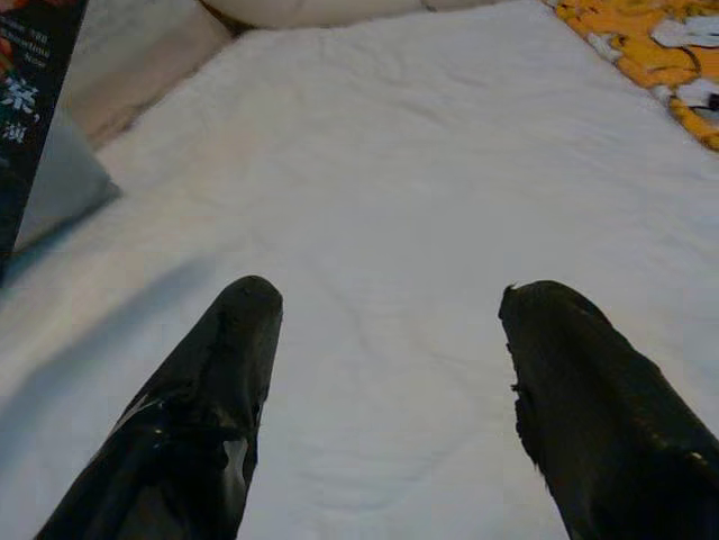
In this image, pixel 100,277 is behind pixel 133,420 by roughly 33 cm.
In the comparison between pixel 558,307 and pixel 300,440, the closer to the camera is pixel 558,307.
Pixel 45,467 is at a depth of 27 cm.
